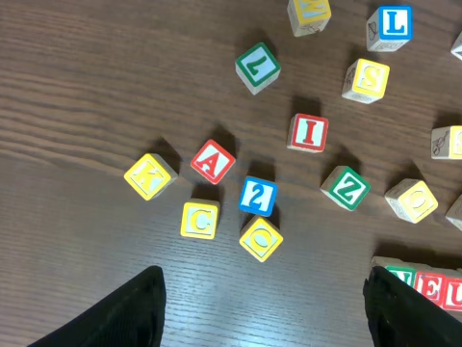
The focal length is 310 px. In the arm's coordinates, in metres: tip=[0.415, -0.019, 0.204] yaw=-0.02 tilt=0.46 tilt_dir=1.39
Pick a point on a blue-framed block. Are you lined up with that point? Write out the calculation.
Blue-framed block: pixel (251, 208)
Where the gripper would land: (245, 211)
Gap right in the picture ≈ 0.006 m
Gap up in the picture ≈ 0.003 m
Picture right, in the arm's axes = (cos(yaw), sin(yaw)) = (cos(-0.02), sin(-0.02)) = (1.000, -0.020)
Picture up, in the arm's axes = (-sin(yaw), cos(yaw)) = (0.020, 1.000)
Move = gap right × picture right + gap up × picture up = 0.006 × (1.000, -0.020) + 0.003 × (0.020, 1.000) = (0.006, 0.003) m
Target = tip + move = (0.415, -0.019) + (0.006, 0.003) = (0.421, -0.016) m
Distance to move = √(0.006² + 0.003²) = 0.007 m
Lined up (within 0.02 m)? 0.007 < 0.02, so yes
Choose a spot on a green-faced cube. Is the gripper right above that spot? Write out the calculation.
Green-faced cube: pixel (257, 66)
Where the gripper would land: (245, 211)
Gap right in the picture ≈ 0.009 m
Gap up in the picture ≈ 0.126 m
Picture right, in the arm's axes = (cos(yaw), sin(yaw)) = (cos(-0.02), sin(-0.02)) = (1.000, -0.020)
Picture up, in the arm's axes = (-sin(yaw), cos(yaw)) = (0.020, 1.000)
Move = gap right × picture right + gap up × picture up = 0.009 × (1.000, -0.020) + 0.126 × (0.020, 1.000) = (0.012, 0.126) m
Target = tip + move = (0.415, -0.019) + (0.012, 0.126) = (0.427, 0.107) m
Distance to move = √(0.012² + 0.126²) = 0.127 m
Lined up (within 0.02 m)? 0.127 ≥ 0.02, so no
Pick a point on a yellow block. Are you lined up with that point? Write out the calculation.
Yellow block: pixel (262, 239)
Where the gripper would land: (245, 211)
Gap right in the picture ≈ 0.015 m
Gap up in the picture ≈ -0.025 m
Picture right, in the arm's axes = (cos(yaw), sin(yaw)) = (cos(-0.02), sin(-0.02)) = (1.000, -0.020)
Picture up, in the arm's axes = (-sin(yaw), cos(yaw)) = (0.020, 1.000)
Move = gap right × picture right + gap up × picture up = 0.015 × (1.000, -0.020) + (-0.025) × (0.020, 1.000) = (0.014, -0.025) m
Target = tip + move = (0.415, -0.019) + (0.014, -0.025) = (0.429, -0.044) m
Distance to move = √(0.014² + (-0.025)²) = 0.029 m
Lined up (within 0.02 m)? 0.029 ≥ 0.02, so no
